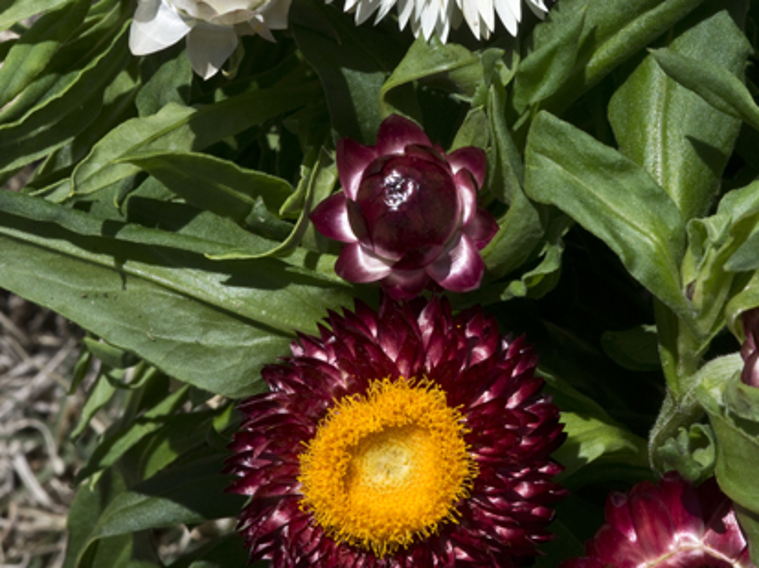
The dark red strawflower at column 397, row 464 — depth? Answer in centimeters. Format: JSON
=> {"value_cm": 28.9}
